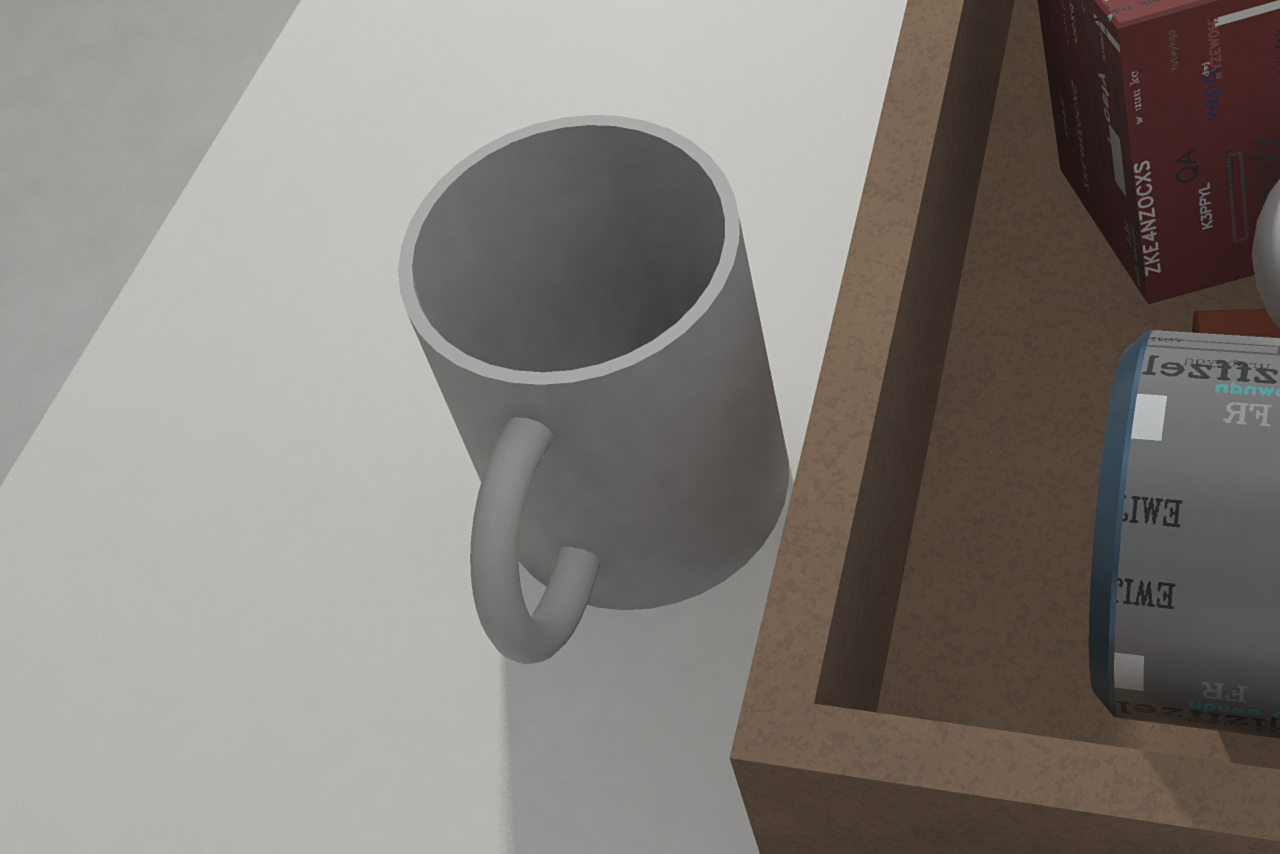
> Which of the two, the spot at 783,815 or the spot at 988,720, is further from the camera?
The spot at 988,720.
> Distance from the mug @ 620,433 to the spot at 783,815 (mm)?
85 millimeters.
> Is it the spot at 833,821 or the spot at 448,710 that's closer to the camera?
The spot at 833,821.
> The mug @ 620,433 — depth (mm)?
404 millimeters.
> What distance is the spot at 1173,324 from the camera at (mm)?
478 millimeters.
